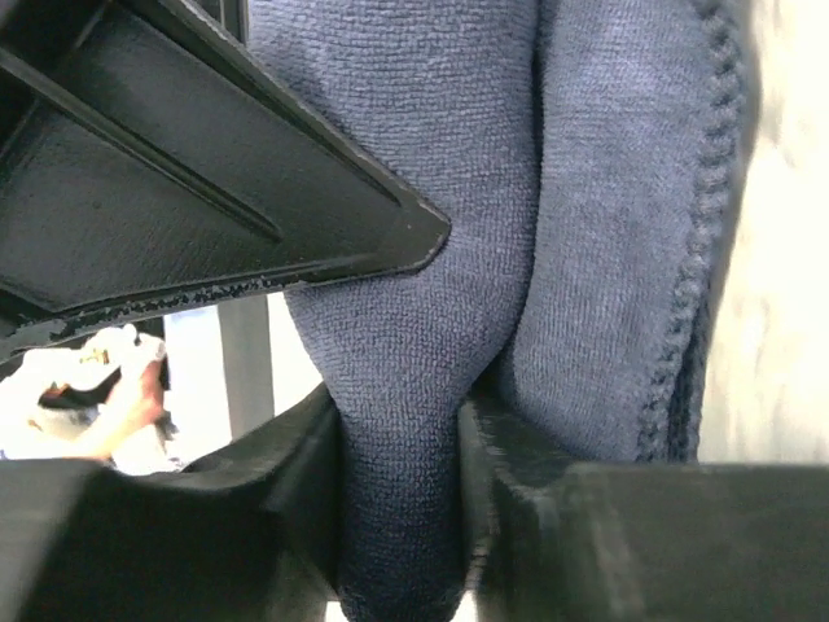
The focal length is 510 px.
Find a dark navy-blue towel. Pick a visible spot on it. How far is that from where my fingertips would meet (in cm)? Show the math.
Where the fingertips would meet: at (406, 371), depth ~ 14.9 cm
Dark navy-blue towel: at (562, 117), depth ~ 9.7 cm
Ahead = object depth - fingertip depth = 9.7 - 14.9 = -5.2 cm
Right of the fingertips ~ 3.2 cm
Down from the fingertips ~ -5.5 cm
Distance = sqrt(ahead**2 + right**2 + down**2) = sqrt((-5.2)**2 + 3.2**2 + (-5.5)**2) = 8.2 cm
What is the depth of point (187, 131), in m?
0.090
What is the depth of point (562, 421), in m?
0.102
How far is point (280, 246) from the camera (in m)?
0.100
